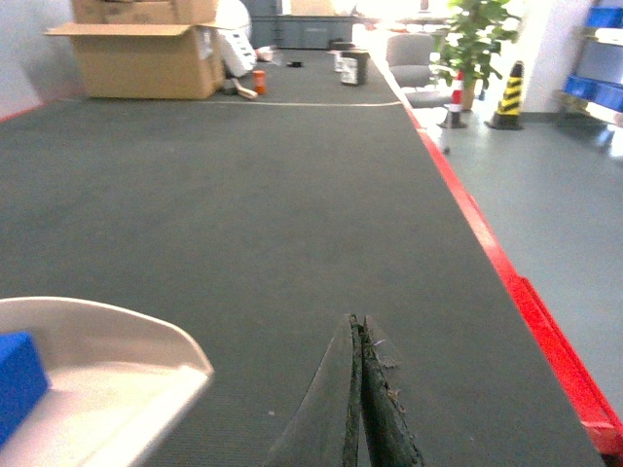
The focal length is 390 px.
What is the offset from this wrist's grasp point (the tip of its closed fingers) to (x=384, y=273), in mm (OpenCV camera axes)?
(83, 22, 448)

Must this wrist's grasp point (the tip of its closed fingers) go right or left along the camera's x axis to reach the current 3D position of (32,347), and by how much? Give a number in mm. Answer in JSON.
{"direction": "left", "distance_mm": 190}

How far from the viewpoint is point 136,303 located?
0.49 m

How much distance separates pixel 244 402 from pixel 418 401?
332 millimetres

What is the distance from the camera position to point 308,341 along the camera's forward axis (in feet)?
1.42

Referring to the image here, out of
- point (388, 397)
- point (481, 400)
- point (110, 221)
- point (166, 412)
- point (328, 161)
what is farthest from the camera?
point (328, 161)

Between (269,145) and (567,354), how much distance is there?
2.665ft

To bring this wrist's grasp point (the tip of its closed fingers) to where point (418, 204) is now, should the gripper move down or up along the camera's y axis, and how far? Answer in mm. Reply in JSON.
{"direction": "up", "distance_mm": 94}

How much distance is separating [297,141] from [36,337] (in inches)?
34.19

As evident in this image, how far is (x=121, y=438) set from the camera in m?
0.22

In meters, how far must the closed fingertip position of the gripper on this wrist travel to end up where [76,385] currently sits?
0.24

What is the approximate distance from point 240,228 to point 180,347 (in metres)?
0.41

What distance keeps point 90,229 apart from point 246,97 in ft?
3.34

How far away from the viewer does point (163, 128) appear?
1.15m

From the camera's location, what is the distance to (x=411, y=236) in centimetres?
63.8

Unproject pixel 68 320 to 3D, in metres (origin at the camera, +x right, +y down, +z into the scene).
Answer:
(-0.170, 0.054, 0.265)

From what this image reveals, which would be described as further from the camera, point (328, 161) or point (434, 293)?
point (328, 161)

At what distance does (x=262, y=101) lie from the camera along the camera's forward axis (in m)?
1.46

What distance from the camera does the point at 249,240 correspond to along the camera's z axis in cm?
62.4

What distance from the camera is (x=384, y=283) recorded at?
52.8cm

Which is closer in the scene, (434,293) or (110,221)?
(434,293)

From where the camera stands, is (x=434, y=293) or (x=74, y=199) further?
(x=74, y=199)

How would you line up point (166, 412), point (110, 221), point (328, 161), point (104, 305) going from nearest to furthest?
point (166, 412), point (104, 305), point (110, 221), point (328, 161)

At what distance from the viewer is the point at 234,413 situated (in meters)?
0.36

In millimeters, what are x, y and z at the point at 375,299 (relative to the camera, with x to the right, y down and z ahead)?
(73, 73, 501)

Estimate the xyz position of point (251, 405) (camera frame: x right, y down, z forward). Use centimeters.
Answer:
(-6.2, 15.3, 36.6)

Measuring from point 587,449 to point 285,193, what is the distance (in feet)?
1.97
